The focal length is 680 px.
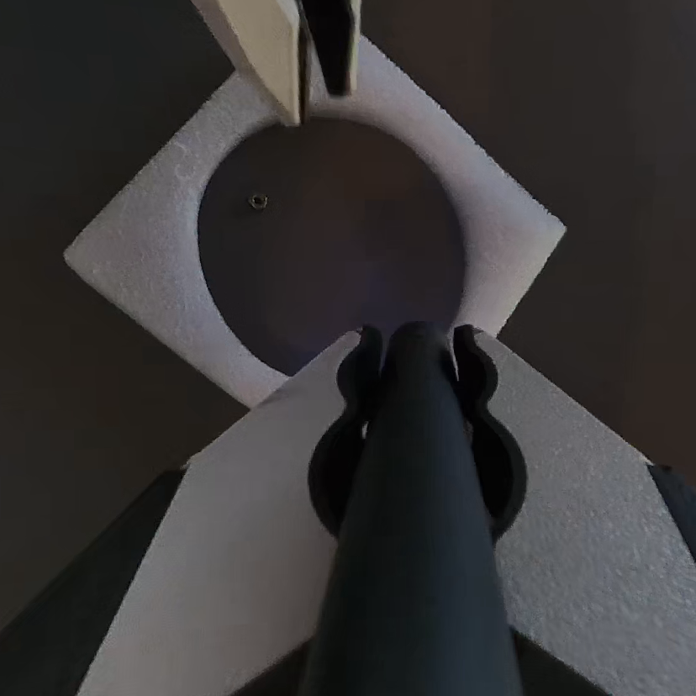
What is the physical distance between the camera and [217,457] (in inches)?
3.90

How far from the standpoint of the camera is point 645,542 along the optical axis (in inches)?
3.03

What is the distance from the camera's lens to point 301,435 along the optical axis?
101mm

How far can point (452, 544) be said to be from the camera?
70mm

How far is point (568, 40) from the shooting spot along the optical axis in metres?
0.268

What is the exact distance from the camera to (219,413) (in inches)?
8.45

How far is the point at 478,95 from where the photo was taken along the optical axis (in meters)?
0.254

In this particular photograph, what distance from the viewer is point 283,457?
98mm

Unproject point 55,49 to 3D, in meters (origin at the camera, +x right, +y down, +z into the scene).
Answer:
(-0.083, -0.086, 0.219)

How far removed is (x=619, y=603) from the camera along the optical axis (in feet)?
0.229

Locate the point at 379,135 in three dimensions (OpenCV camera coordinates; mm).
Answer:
(13, -72, 241)
